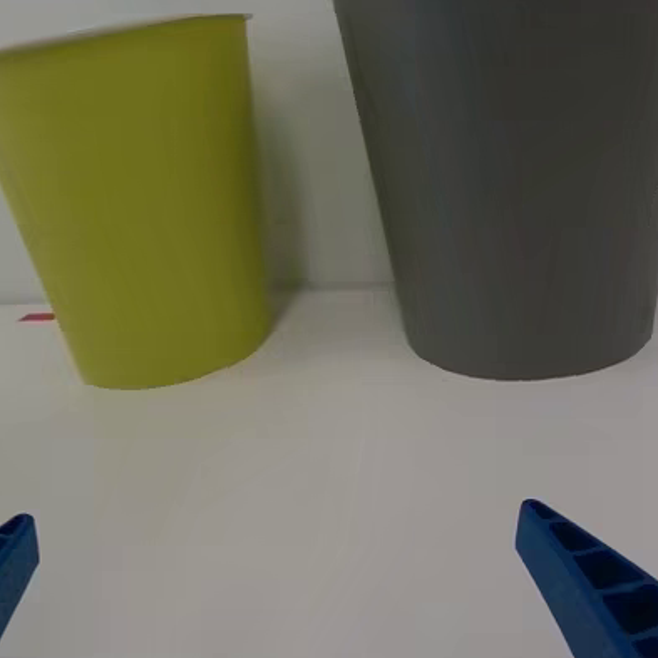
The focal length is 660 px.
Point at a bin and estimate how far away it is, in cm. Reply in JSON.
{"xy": [134, 188], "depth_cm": 40.0}
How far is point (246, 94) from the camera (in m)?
0.441
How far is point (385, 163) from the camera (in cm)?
38.2
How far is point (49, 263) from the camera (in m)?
0.439
